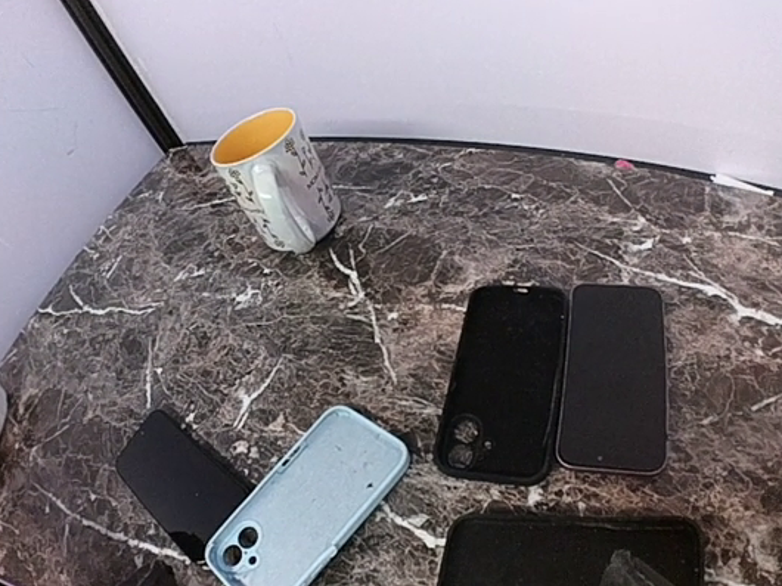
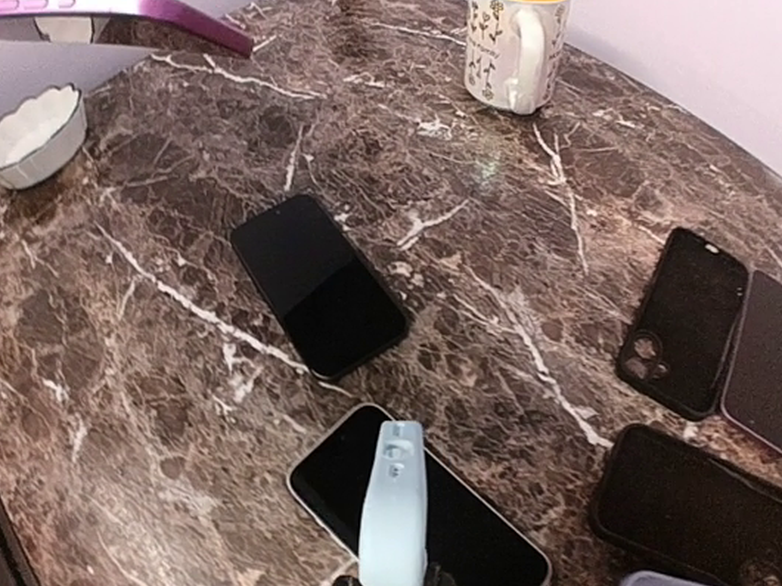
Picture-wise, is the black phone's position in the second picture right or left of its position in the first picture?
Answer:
left
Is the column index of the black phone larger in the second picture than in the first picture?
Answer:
no
